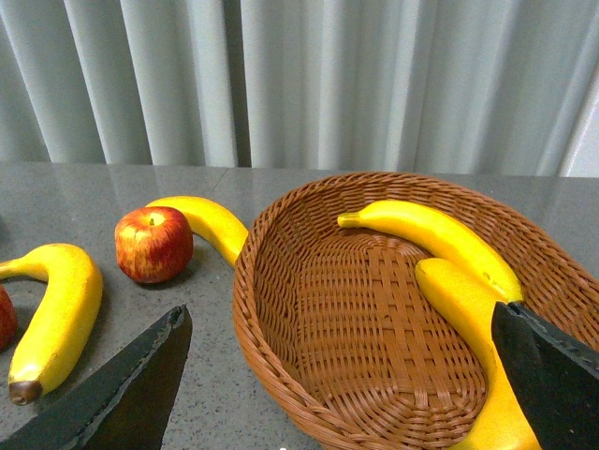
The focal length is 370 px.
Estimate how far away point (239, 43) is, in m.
0.56
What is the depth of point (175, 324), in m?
0.09
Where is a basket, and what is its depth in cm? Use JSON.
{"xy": [367, 369], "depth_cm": 26.1}
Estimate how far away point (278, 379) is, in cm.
18.7
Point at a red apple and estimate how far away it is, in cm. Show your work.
Position in the image: (153, 236)
Endpoints: (116, 247), (192, 242)
Span in the image = sqrt((192 - 116)**2 + (247 - 242)**2) = 76 px
True span ~ 6.7 cm
Depth = focal length * true span / span in the image = 370 * 6.7 / 76 = 32.6 cm
